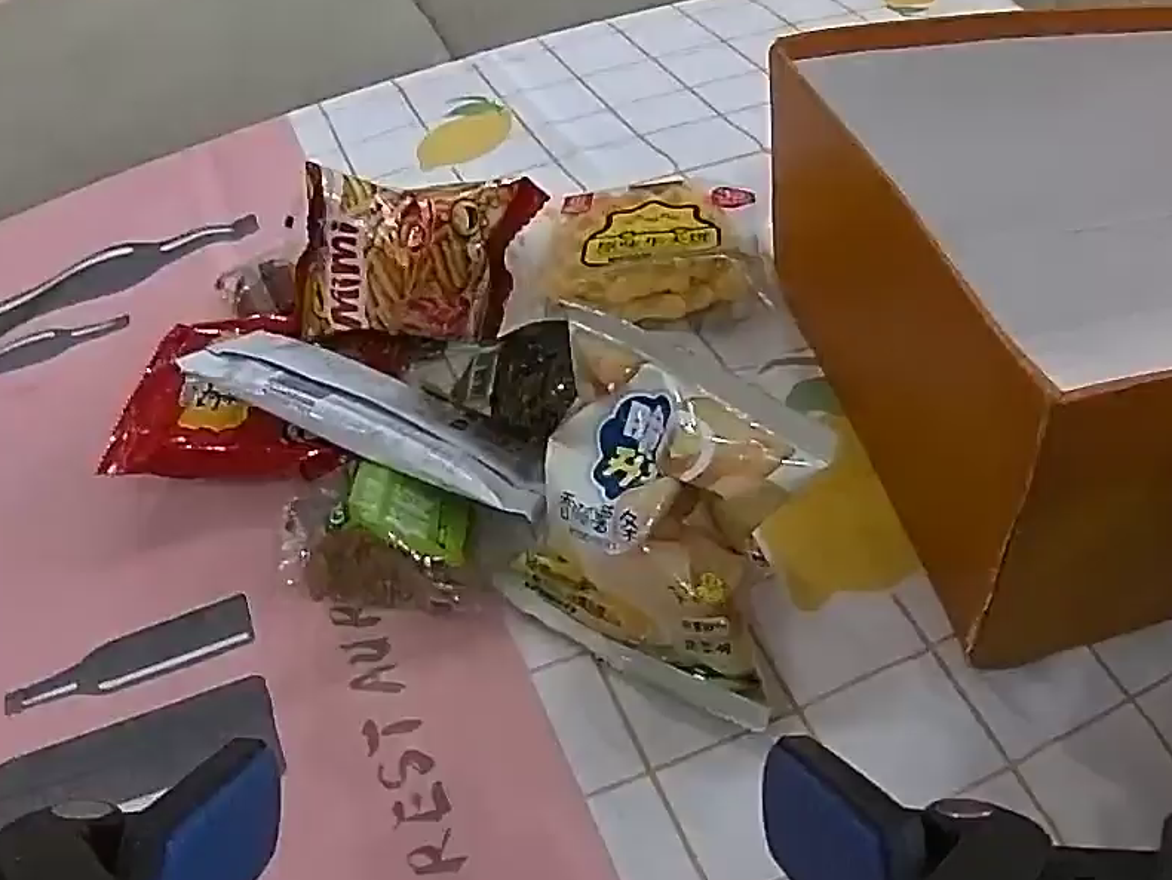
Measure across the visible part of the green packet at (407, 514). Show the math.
True span ≈ 4.4 cm
Edge pixels: (347, 490), (470, 540)
Span in pixels = √((470 - 347)² + (540 - 490)²) = 133 px
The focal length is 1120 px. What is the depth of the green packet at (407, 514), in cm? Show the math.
Depth = focal length × true span / span in pixels = 1120 × 4.4 / 133 = 37.1 cm
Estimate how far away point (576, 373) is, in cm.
36.2
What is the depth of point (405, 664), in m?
0.36
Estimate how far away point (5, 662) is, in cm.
38.8
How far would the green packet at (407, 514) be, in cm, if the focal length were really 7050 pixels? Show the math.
Depth = focal length × true span / span in pixels = 7050 × 4.4 / 133 = 233.2 cm
